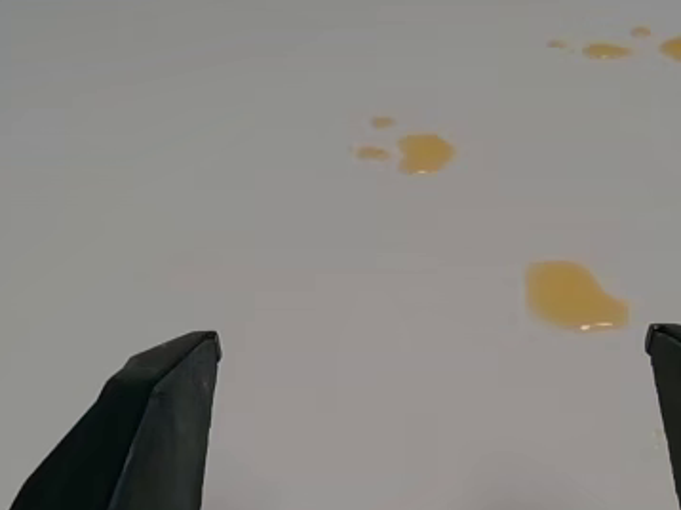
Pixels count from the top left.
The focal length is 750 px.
Q1. How far is point (510, 242) from me, looking through this camera?
A1. 27.2 centimetres

Q2. How far is point (506, 88) from me, looking through this camera?
A2. 35.6 centimetres

Q3. How far is point (50, 158) from me, looking through this camera?
A3. 33.3 centimetres

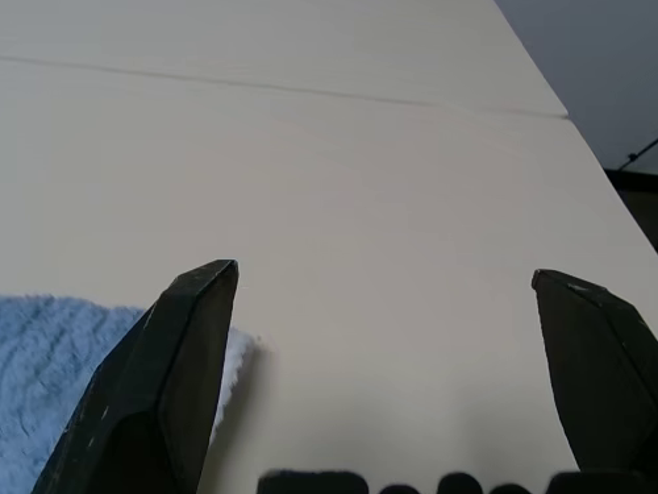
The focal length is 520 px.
Q4. How far is point (157, 418) from me, looking through this camera?
A4. 7.5 centimetres

Q5. How far is point (566, 332) from me, looking through this camera?
A5. 10.8 centimetres

Q6. How far is point (653, 469) from me, looking through this camera?
A6. 8.0 centimetres

